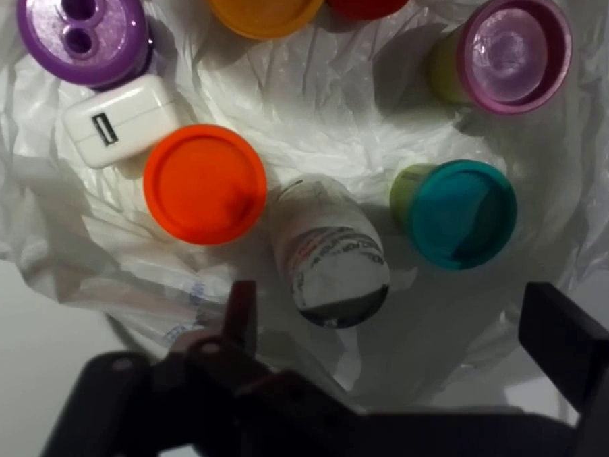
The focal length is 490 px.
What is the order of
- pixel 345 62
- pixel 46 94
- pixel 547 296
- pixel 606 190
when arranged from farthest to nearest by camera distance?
pixel 345 62, pixel 46 94, pixel 606 190, pixel 547 296

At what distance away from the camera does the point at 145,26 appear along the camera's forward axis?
19.2 cm

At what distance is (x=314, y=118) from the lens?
25.8 centimetres

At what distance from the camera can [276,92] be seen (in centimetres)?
25.3

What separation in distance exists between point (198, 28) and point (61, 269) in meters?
0.13

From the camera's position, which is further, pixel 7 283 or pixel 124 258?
pixel 7 283

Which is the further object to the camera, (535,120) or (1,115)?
(535,120)

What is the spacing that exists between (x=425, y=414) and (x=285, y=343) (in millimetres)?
109

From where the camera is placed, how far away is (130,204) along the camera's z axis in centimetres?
24.5

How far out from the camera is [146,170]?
201 millimetres

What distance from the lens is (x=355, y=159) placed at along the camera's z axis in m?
0.27

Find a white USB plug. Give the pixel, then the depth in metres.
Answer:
(124, 122), 0.203 metres

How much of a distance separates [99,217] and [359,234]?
0.393ft

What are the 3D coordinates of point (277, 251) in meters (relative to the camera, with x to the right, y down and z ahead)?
(-0.012, 0.010, 0.216)

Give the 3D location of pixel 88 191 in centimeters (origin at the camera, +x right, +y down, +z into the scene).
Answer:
(-10.5, -1.8, 23.9)

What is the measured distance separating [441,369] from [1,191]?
0.607ft

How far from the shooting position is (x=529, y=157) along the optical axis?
262 mm

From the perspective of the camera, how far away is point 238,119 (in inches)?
9.89
